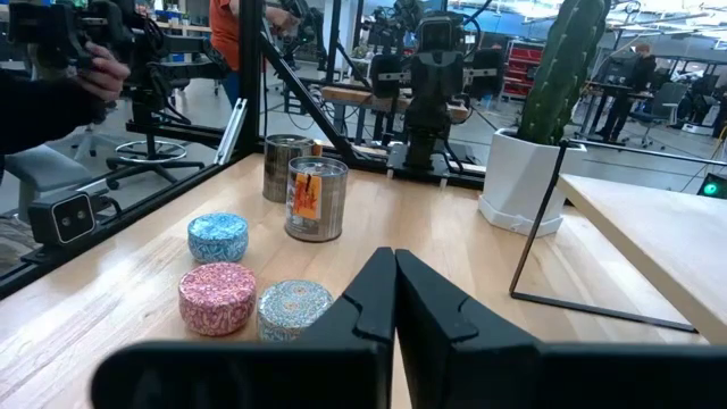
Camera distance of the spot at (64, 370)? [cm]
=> 25.7 cm.
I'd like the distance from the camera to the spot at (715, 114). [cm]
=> 395.0 cm.
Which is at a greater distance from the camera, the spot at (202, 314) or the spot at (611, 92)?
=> The spot at (611, 92).
